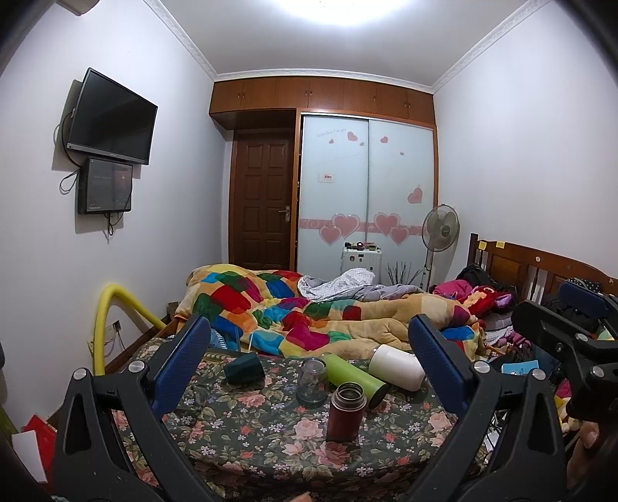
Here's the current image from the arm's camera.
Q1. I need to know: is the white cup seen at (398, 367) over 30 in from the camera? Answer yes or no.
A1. No.

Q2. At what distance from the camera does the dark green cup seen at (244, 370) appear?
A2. 18.5 in.

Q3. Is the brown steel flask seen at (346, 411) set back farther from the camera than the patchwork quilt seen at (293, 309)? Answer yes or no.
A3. No.

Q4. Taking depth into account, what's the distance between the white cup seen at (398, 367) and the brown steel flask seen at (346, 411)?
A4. 8.2 in.

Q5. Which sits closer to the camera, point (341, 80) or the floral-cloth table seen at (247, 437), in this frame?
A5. The floral-cloth table seen at (247, 437).

